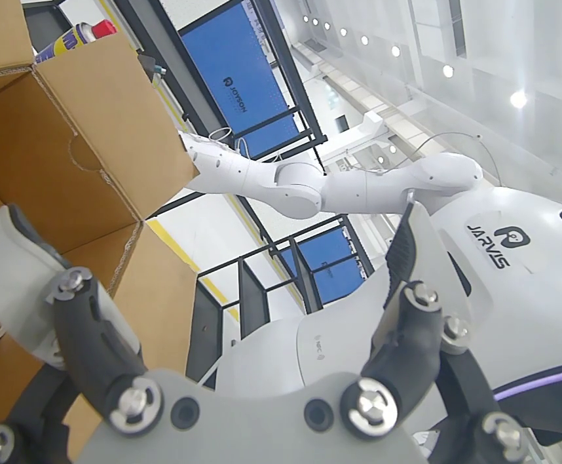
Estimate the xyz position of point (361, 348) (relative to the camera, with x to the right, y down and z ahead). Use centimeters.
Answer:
(11.3, 16.4, 47.5)

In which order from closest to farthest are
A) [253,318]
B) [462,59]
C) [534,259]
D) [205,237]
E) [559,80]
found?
[534,259] → [253,318] → [205,237] → [559,80] → [462,59]

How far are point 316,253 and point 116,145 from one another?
116.02 inches

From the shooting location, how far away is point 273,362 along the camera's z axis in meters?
0.54

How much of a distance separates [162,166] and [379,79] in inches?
288.92

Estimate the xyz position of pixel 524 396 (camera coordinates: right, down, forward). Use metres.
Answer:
(0.252, 0.169, 0.348)

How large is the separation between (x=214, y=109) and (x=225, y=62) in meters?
1.71

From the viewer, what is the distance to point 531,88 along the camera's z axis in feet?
14.24

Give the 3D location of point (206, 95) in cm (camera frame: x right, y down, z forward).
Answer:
(-29.1, -53.5, 116.2)

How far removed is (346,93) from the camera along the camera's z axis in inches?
264.13

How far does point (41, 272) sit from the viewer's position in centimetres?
8.5

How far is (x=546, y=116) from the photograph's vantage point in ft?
14.53

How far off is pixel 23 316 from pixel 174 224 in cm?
218.0

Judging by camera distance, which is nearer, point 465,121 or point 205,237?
point 205,237

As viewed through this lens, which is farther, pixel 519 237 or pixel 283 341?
pixel 283 341

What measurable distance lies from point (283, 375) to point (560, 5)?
18.629 ft

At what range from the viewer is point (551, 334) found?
0.32m

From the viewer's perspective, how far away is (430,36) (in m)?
5.25

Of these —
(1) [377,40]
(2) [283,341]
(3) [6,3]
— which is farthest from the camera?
(1) [377,40]

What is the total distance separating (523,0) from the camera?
385.9 cm

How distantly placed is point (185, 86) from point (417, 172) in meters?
0.72

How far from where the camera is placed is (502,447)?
0.07m

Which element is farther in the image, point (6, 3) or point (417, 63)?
point (417, 63)
